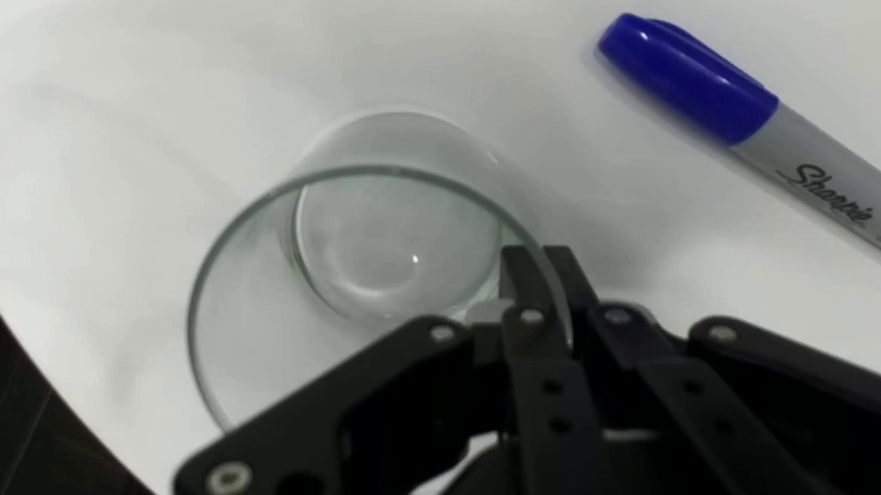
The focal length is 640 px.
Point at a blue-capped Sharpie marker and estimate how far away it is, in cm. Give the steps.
Location: (667, 61)
Endpoints: (773, 178), (812, 124)
Span in the image = √((812 - 773)² + (178 - 124)²) = 67 px
Real span ≈ 1.9 cm
Depth = focal length · real span / span in the image = 640 · 1.9 / 67 = 18.1 cm
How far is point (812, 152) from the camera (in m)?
0.187
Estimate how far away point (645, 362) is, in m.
0.105
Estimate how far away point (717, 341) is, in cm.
11.8
